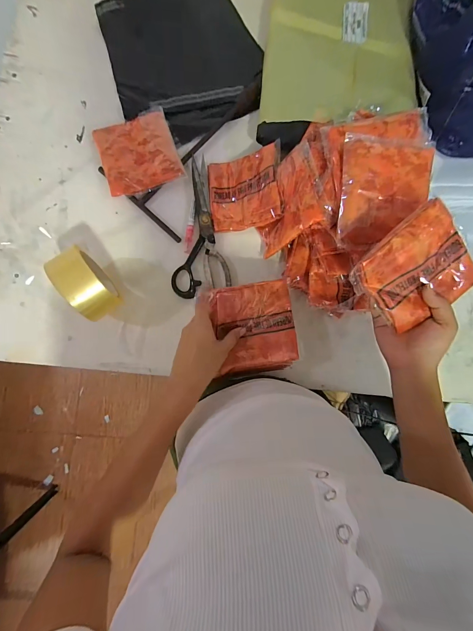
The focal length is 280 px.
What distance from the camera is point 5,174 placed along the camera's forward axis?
1.529 ft

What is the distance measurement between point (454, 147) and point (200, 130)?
448 millimetres

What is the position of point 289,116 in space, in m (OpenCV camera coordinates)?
(0.083, -0.316, 0.450)

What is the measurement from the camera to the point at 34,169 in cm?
47.2

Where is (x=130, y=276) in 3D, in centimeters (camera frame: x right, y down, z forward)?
(-17.3, -6.4, 46.6)

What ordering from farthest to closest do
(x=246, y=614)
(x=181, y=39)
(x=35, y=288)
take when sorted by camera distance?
(x=181, y=39)
(x=35, y=288)
(x=246, y=614)

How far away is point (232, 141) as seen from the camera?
1.659 ft

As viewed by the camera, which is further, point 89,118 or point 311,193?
point 89,118

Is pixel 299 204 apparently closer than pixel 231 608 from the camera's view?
No

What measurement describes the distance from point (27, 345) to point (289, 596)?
1.571 ft

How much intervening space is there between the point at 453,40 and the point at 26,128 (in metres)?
0.67

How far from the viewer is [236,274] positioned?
48.2 cm

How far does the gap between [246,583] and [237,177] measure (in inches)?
19.90

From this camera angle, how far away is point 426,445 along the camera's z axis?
0.33 metres

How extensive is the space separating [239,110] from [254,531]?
58.2cm

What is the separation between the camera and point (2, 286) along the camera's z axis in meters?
0.46

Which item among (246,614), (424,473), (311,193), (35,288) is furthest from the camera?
(35,288)

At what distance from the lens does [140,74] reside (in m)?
0.50

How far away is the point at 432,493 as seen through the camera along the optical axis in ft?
0.67

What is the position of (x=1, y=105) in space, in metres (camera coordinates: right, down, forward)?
(-0.397, -0.355, 0.480)

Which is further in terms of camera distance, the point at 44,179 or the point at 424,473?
the point at 44,179

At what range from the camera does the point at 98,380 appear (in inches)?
48.55

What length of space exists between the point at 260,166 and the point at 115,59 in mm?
325
